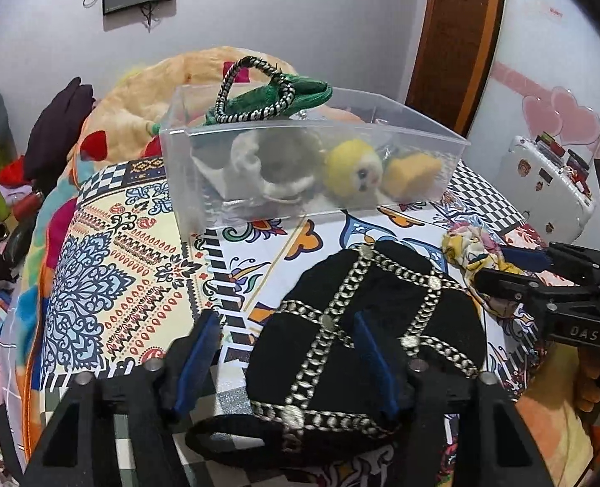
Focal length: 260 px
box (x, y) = (421, 139)
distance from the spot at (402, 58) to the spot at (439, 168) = 232.6 centimetres
